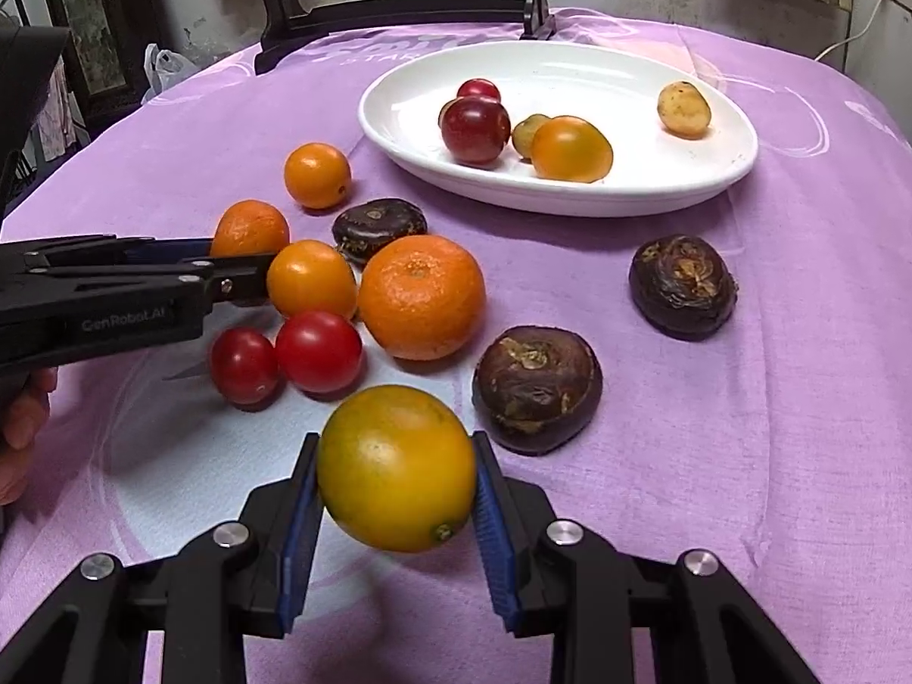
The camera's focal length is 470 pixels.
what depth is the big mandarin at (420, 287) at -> roughly 0.152 metres
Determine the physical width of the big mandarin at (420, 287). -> roughly 0.044 metres
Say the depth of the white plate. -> roughly 0.292 metres
